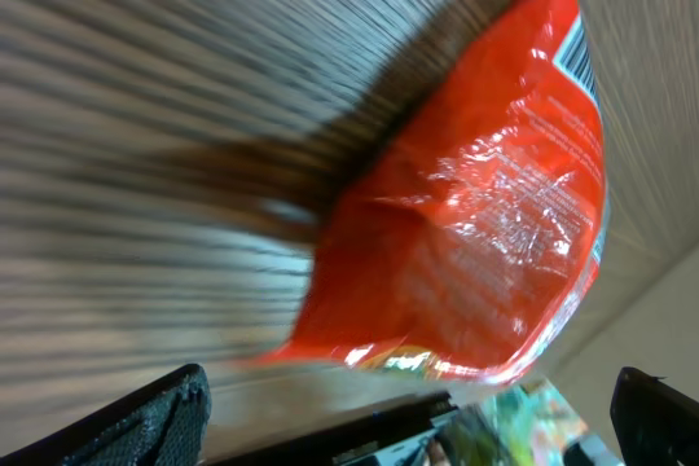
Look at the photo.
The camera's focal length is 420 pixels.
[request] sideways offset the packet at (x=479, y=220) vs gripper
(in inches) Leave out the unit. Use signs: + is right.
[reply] 0.8
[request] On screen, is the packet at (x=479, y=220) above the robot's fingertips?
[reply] yes
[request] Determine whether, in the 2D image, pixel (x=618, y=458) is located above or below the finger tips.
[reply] below
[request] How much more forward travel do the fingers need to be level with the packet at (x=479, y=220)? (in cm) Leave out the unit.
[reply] 3.8
